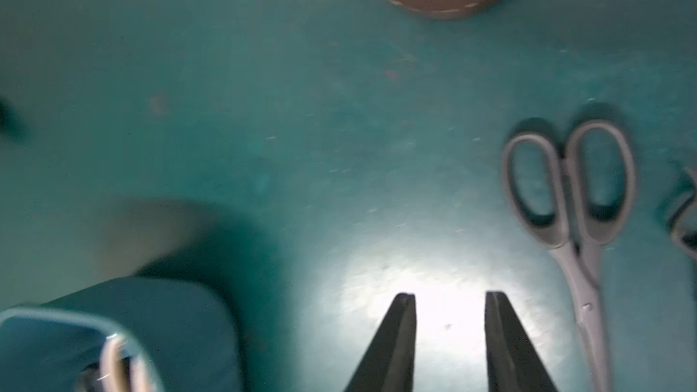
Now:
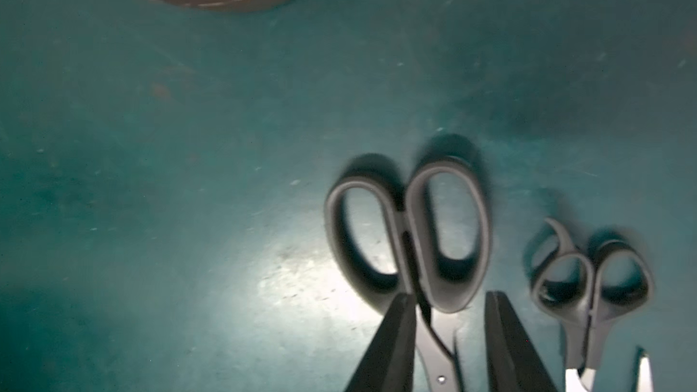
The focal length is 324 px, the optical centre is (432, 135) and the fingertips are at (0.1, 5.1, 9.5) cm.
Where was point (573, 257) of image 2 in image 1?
out of view
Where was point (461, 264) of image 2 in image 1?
[607, 208]
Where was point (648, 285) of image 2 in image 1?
out of view
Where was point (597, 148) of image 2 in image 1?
out of view
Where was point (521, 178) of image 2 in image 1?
[659, 138]
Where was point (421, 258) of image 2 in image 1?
[576, 199]
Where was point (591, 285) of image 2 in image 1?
out of view
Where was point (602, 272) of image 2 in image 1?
out of view
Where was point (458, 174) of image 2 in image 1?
[610, 130]
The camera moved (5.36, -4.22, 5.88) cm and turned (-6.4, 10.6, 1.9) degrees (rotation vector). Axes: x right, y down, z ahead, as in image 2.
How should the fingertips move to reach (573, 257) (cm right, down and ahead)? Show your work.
In image 1: out of view, so can't triangulate
Estimated depth ≈ 14.3 cm
Right of the camera ≈ 6.3 cm
Down from the camera ≈ 5.0 cm
Offset = (right, down, depth) − fingertips = (6.3, 5.0, 14.3) − (0.1, 5.1, 9.5) = (6.2, -0.1, 4.8) cm
Would the fingertips close on that exact spot? no
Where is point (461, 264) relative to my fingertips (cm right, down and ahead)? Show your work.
In image 1: (607, 208)
Lens distortion: small
With the camera's turn undone = (607, 208) rotated by (6.4, -10.6, -1.9) degrees = (535, 162)
Parallax in y = 162 − 264 = -102 px
Pixels from centre = 162 − 135 = 27 px
Depth = (focal length × move down − pixels from centre × move ahead) ÷ parallax = (324 × (-4.22) − 27 × 5.88) ÷ (-102) = (-1367.28 − 158.76) ÷ (-102) = -1526.04 ÷ (-102) = 15.0 cm
Right of the camera ≈ 1.4 cm
Down from the camera ≈ 5.6 cm
Offset = (right, down, depth) − fingertips = (1.4, 5.6, 15.0) − (0.1, 5.1, 9.5) = (1.3, 0.5, 5.5) cm
Would the fingertips close on that exact spot? no
